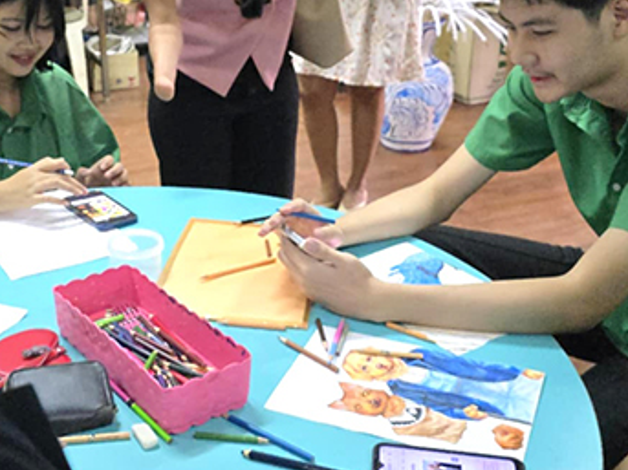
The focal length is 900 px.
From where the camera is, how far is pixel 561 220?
3326mm

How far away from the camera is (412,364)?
1184 millimetres

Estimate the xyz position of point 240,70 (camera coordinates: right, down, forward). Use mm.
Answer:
(-169, -379, 2039)

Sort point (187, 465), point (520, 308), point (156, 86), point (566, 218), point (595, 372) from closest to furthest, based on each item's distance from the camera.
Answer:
1. point (187, 465)
2. point (520, 308)
3. point (595, 372)
4. point (156, 86)
5. point (566, 218)

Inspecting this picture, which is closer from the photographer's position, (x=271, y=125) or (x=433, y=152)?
(x=271, y=125)

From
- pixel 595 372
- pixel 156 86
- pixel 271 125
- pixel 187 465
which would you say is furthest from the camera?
pixel 271 125

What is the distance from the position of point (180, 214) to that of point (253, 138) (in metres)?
0.61

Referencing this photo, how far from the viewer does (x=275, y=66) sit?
2.06 metres

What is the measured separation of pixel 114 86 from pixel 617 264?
3731mm

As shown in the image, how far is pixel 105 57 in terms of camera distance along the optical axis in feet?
14.5

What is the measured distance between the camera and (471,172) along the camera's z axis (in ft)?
5.34

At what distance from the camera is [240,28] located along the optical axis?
1996 millimetres

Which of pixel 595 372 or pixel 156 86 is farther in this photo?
pixel 156 86

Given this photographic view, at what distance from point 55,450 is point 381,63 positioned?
8.39 feet

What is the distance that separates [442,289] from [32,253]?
633 mm

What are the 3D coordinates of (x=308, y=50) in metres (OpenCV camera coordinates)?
(-0.02, -0.47, 2.26)

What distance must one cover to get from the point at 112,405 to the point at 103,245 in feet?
1.53

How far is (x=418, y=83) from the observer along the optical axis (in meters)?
3.65

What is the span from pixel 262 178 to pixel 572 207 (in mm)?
1595

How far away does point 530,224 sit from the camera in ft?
10.8

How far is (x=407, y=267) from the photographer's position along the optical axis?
1.43 m

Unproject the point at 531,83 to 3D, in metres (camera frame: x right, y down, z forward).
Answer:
(0.35, -0.25, 1.51)

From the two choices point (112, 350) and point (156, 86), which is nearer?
point (112, 350)
